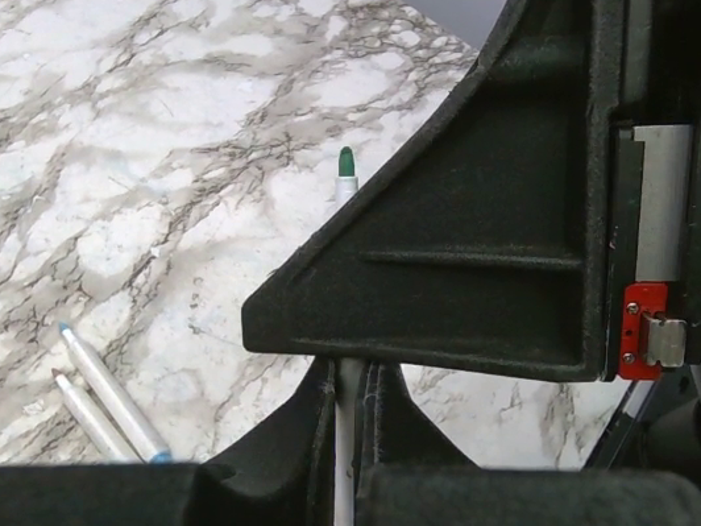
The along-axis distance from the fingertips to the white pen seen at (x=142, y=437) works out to 0.061 m.
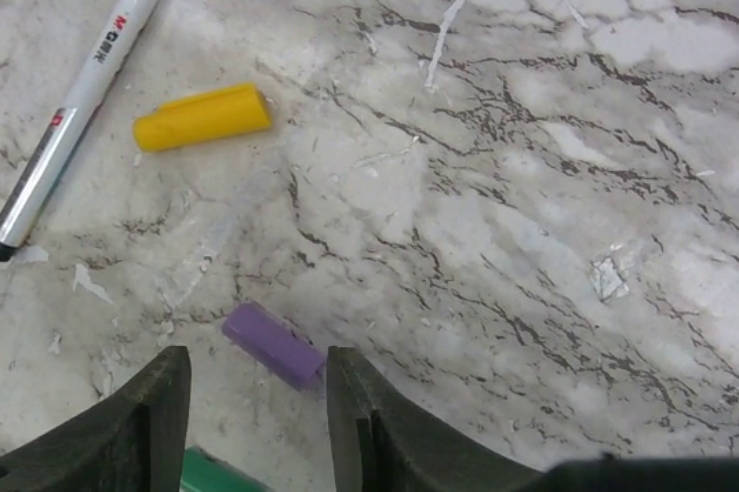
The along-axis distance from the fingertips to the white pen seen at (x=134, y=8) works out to 0.098 m.
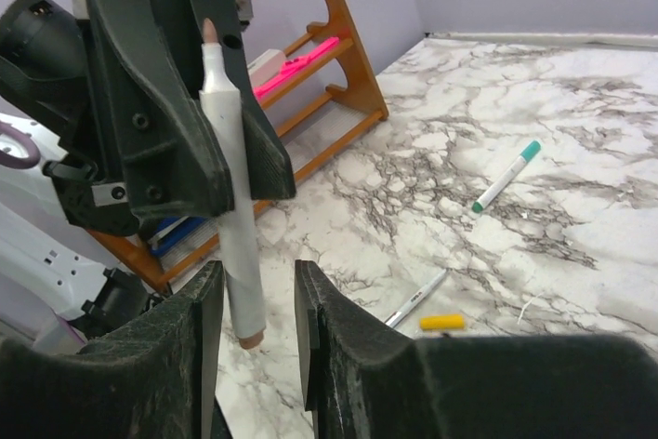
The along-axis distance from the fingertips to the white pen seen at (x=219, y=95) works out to 0.027 m.
